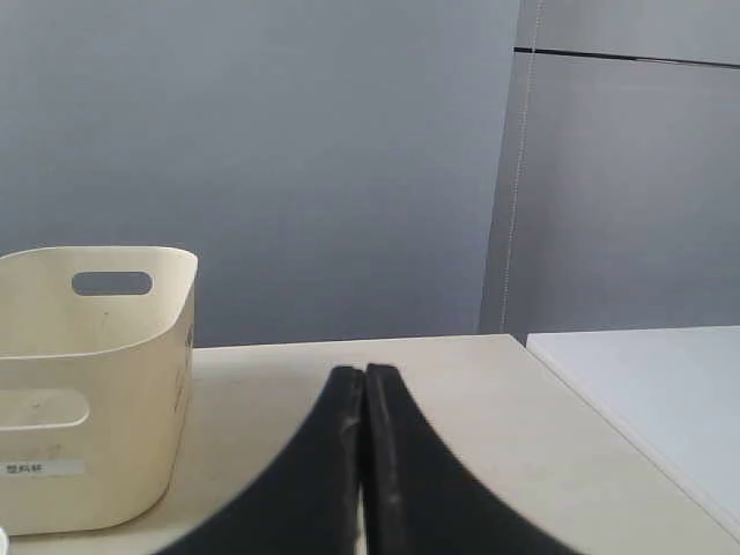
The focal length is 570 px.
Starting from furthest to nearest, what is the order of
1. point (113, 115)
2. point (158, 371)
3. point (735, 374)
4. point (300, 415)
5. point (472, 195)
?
point (472, 195)
point (113, 115)
point (735, 374)
point (300, 415)
point (158, 371)

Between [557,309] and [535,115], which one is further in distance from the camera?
[557,309]

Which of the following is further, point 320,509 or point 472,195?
point 472,195

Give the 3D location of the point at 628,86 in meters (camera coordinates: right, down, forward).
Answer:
(0.466, -0.300, 1.030)

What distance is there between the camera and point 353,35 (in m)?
0.900

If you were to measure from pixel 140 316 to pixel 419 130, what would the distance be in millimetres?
559

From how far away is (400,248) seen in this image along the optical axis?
3.290ft

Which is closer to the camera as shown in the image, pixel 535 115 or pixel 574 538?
pixel 574 538

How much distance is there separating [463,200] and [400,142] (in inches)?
6.01

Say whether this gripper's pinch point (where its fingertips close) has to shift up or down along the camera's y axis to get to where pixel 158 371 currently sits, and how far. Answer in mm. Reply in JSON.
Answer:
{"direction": "down", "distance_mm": 49}

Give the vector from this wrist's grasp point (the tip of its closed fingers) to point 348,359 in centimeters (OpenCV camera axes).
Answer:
(-2.2, 9.2, 54.9)

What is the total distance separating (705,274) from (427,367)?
2.680ft

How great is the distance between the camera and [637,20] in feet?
3.295

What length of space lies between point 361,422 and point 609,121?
42.50 inches

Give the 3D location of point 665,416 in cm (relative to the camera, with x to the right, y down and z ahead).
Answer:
(29.3, 16.1, 56.8)

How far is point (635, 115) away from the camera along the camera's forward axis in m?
1.048

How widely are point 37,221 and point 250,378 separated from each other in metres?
0.501

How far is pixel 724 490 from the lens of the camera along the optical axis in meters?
0.465

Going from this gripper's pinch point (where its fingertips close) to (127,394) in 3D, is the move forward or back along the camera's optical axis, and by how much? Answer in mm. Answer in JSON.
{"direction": "forward", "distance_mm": 252}

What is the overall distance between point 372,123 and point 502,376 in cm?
48.3

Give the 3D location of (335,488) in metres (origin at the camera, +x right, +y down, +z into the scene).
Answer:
(-0.004, 0.030, 0.073)

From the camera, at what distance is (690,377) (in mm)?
650

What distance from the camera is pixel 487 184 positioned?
1002 millimetres

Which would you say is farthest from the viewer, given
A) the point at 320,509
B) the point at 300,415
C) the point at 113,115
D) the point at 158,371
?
the point at 113,115

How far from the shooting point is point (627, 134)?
1.055 m

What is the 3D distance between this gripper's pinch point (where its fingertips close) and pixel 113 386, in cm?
29.7

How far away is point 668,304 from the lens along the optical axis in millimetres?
1182
